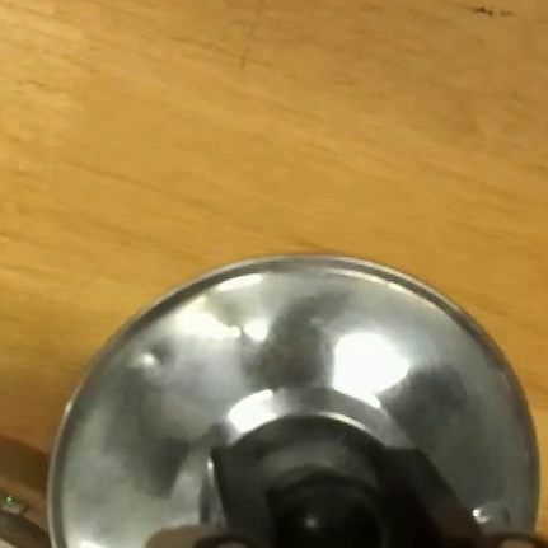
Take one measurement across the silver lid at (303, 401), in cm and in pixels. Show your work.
Actual size ≈ 8.6 cm
Edge pixels: (61, 425), (517, 381)
Size in pixels = √((517 − 61)² + (425 − 381)²) = 458 px
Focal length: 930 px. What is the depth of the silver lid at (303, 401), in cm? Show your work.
Distance = focal length × actual size / size in pixels = 930 × 8.6 / 458 = 17.5 cm
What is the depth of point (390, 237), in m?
0.320
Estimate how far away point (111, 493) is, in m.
0.176
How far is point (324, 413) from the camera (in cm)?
16.5
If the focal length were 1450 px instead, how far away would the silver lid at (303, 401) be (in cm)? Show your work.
Distance = focal length × actual size / size in pixels = 1450 × 8.6 / 458 = 27.2 cm
